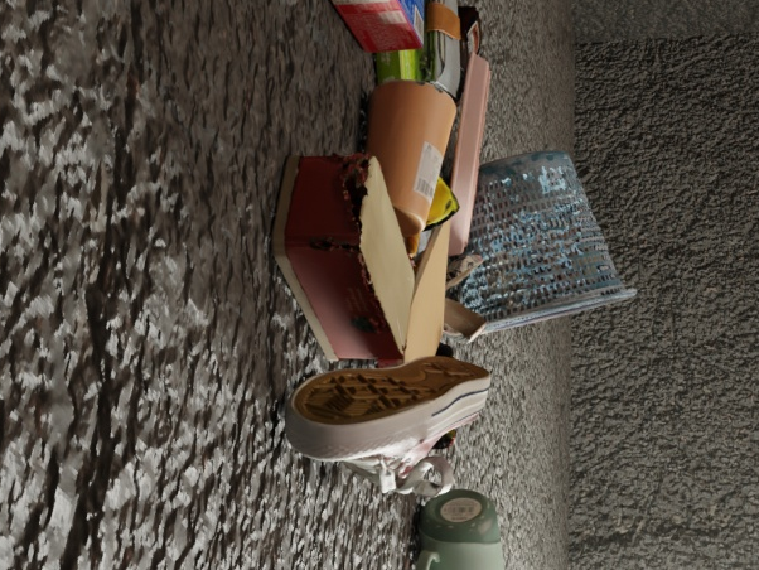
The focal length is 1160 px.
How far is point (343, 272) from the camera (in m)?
0.798
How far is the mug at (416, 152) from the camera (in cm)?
100.8
